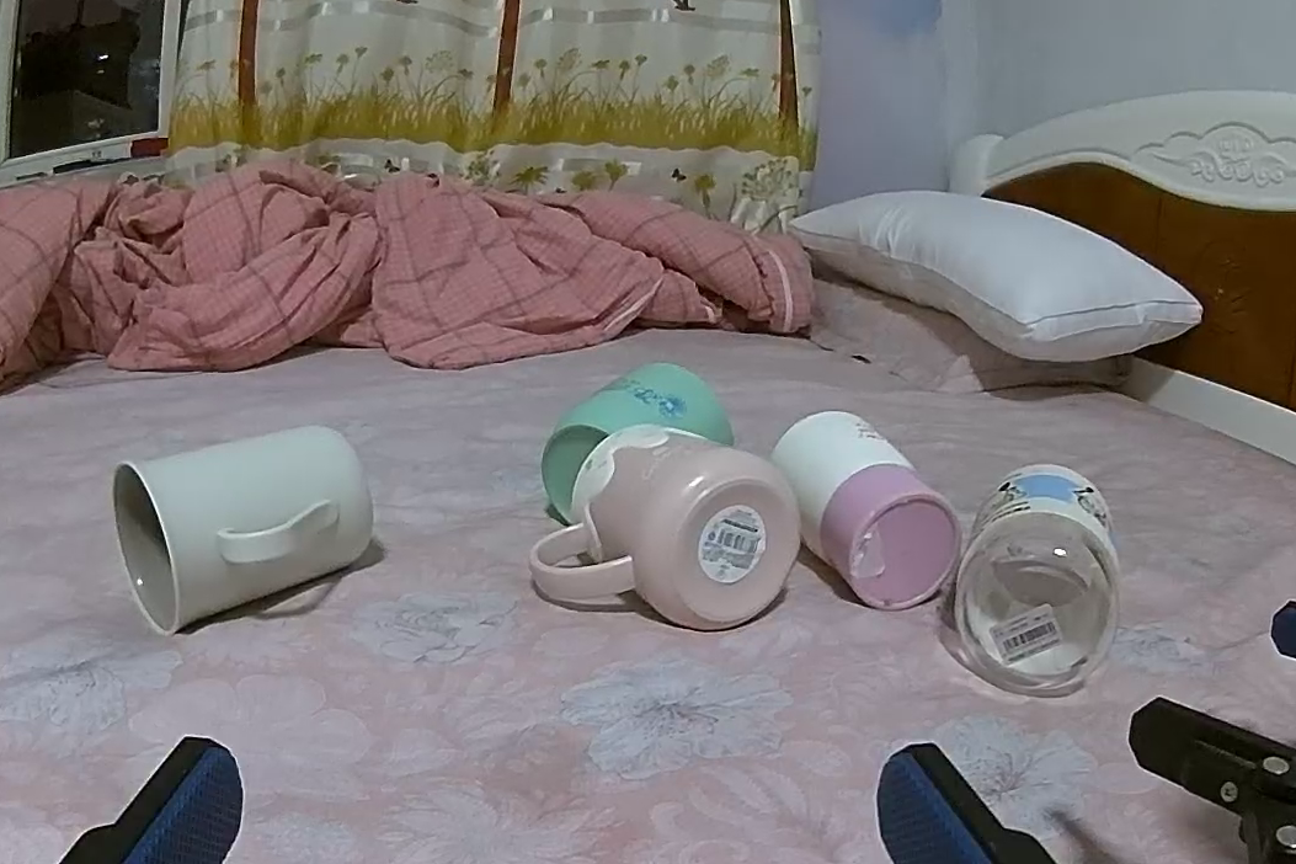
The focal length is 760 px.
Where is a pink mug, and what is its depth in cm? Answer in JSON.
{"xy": [683, 523], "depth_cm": 31.1}
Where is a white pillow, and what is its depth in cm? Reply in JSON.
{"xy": [1039, 284], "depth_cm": 75.9}
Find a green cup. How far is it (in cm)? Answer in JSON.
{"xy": [656, 395], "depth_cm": 42.6}
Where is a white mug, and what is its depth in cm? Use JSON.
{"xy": [233, 523], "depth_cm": 29.8}
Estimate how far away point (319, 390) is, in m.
0.759
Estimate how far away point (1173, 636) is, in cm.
28.8
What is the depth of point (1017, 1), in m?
1.101
